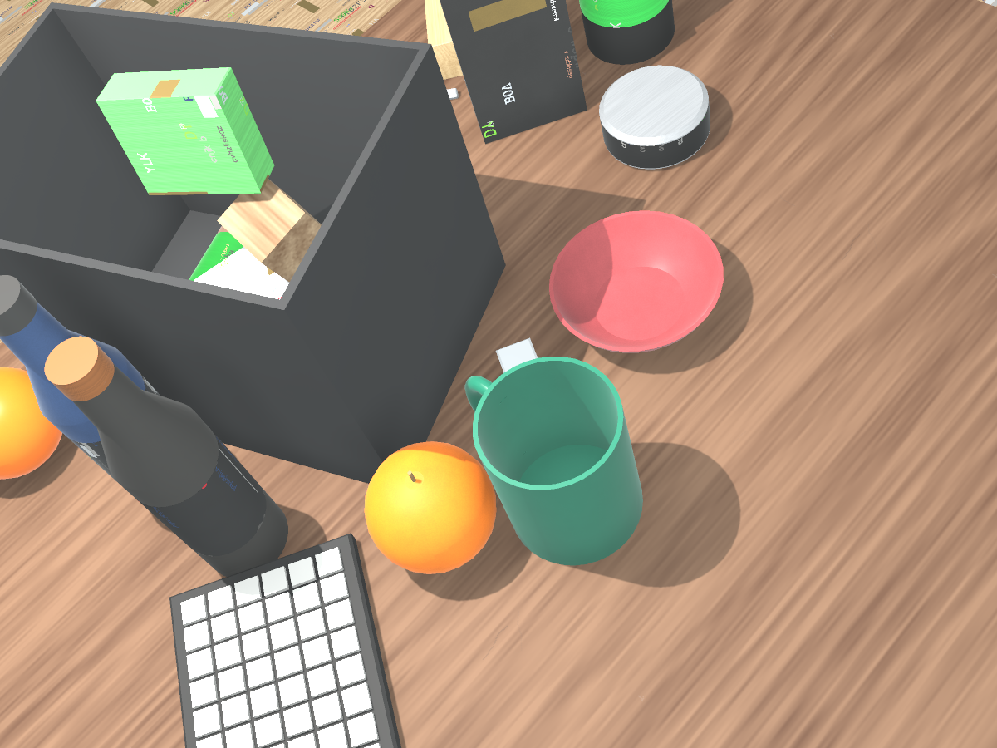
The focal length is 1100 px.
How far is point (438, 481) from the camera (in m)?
0.67
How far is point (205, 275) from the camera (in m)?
0.81
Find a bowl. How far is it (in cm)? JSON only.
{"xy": [636, 281], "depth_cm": 80.6}
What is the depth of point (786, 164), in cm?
83.9
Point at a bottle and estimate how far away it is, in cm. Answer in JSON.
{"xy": [171, 462], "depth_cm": 63.0}
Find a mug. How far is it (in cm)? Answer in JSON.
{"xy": [556, 445], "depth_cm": 74.2}
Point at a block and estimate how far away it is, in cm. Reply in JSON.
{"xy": [272, 228], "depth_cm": 71.7}
